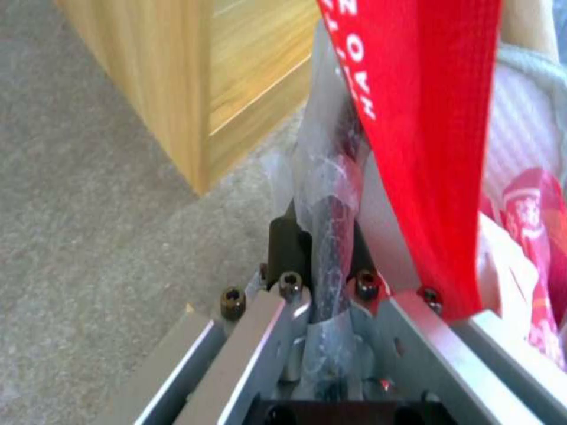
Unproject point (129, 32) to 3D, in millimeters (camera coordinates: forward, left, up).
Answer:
(318, 172, 154)

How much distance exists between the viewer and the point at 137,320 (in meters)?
0.327

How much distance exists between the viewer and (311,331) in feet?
0.326

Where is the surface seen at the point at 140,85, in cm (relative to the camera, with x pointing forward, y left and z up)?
(36.6, 18.2, 12.4)

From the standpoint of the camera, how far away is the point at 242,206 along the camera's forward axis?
41.3 centimetres

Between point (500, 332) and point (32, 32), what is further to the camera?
point (32, 32)

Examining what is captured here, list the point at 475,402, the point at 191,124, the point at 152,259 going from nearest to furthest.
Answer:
the point at 475,402 < the point at 191,124 < the point at 152,259

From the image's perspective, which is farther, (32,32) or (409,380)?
(32,32)

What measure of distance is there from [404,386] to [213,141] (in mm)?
305

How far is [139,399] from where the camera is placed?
0.206 feet

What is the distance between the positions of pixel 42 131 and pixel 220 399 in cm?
46.4

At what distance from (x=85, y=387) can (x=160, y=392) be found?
306mm

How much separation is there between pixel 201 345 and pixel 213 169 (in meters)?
0.324

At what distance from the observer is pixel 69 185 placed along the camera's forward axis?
366 mm

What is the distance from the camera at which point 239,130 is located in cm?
38.1

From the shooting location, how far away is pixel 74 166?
1.239ft

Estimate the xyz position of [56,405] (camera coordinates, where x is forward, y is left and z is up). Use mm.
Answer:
(282, 225, -142)

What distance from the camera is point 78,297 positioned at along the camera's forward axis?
1.054 ft

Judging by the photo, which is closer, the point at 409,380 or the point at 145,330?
the point at 409,380

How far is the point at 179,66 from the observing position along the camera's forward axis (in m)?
0.276

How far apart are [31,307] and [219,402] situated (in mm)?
359

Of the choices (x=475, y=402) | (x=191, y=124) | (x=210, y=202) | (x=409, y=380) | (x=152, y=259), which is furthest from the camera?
(x=210, y=202)

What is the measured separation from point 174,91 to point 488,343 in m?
0.313
